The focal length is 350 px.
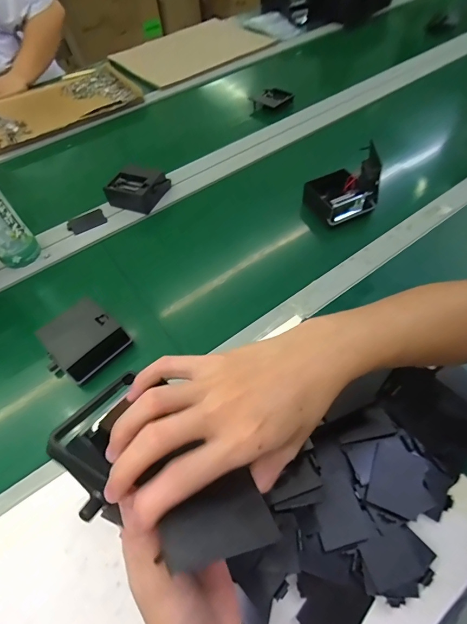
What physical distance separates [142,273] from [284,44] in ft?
3.089

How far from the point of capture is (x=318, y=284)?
50.7 cm

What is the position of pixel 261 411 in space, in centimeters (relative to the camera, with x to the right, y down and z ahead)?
(1.7, 5.9, 21.0)

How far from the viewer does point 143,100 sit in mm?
903

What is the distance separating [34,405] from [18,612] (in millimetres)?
220

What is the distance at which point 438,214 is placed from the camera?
599 mm

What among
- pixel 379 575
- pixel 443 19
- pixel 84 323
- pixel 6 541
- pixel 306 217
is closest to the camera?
pixel 379 575

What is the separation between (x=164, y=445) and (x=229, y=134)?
94.2 centimetres

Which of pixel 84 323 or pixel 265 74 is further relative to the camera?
pixel 265 74

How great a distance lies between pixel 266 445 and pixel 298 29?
1.428m

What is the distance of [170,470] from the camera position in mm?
193

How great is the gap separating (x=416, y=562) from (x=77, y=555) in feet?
1.051

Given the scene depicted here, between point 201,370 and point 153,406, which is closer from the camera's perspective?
point 153,406

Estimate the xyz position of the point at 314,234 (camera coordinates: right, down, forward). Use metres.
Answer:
(0.146, -0.140, 0.634)

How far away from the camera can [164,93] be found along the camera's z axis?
3.039ft

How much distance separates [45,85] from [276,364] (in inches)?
46.71

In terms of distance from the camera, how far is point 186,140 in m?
1.003

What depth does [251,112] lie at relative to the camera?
891 mm

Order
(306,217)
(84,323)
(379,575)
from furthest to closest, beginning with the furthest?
(306,217) > (84,323) > (379,575)

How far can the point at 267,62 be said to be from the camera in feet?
4.309

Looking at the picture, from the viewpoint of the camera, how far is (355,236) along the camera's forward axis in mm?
634

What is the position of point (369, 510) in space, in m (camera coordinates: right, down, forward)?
(0.131, 0.191, 0.339)
